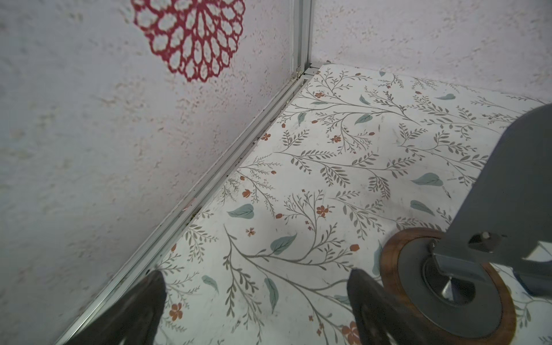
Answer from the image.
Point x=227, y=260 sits 21 centimetres from the camera.
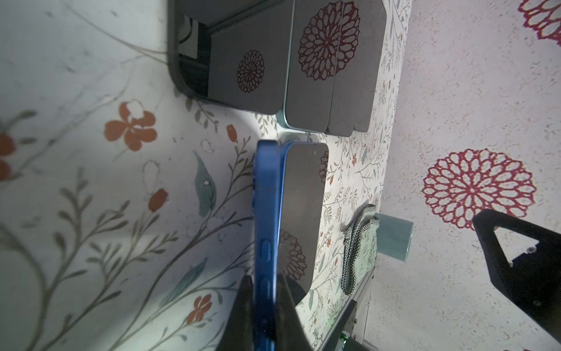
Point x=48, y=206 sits 6 centimetres from the camera.
